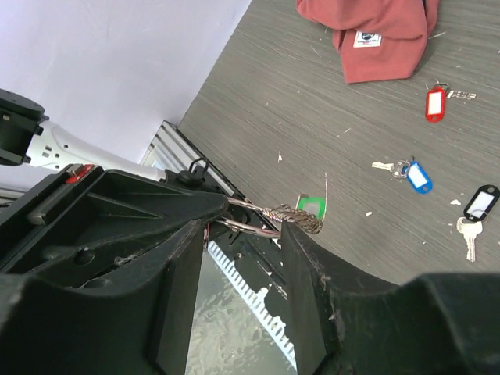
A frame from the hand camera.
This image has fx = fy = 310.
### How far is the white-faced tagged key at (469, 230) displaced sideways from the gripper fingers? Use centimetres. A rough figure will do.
Right: 27cm.

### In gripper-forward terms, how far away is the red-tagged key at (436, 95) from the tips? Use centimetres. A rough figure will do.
28cm.

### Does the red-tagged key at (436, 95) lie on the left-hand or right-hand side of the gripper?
Right.

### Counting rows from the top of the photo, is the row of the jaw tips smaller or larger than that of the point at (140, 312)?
Smaller.

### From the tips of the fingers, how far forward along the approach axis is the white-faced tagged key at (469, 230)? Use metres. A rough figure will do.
0.11m.

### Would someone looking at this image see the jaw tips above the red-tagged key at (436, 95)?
No.

